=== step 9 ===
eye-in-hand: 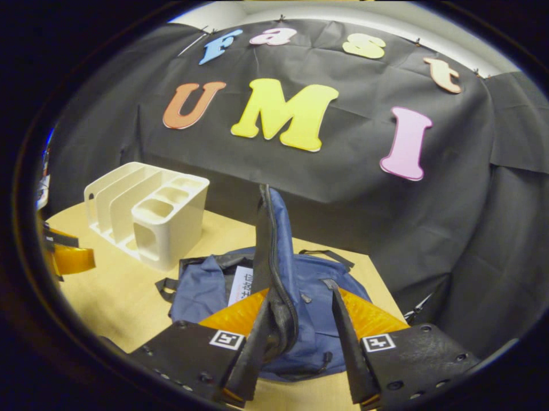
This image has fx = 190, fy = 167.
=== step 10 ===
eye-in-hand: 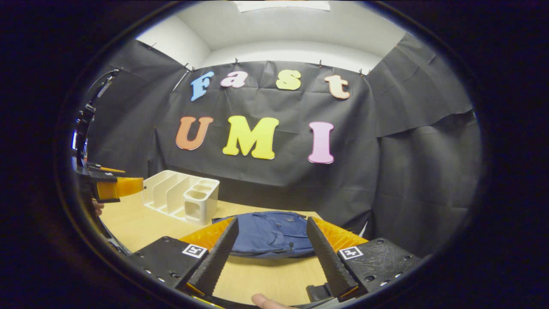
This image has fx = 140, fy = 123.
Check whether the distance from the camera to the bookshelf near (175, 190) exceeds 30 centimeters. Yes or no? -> Yes
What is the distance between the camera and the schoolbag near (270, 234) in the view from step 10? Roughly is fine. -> Roughly 37 centimeters
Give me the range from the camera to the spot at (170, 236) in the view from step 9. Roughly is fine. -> Roughly 35 centimeters
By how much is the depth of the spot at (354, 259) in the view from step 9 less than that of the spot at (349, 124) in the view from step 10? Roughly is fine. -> 18 centimeters
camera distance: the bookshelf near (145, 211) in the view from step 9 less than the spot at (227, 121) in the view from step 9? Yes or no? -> Yes
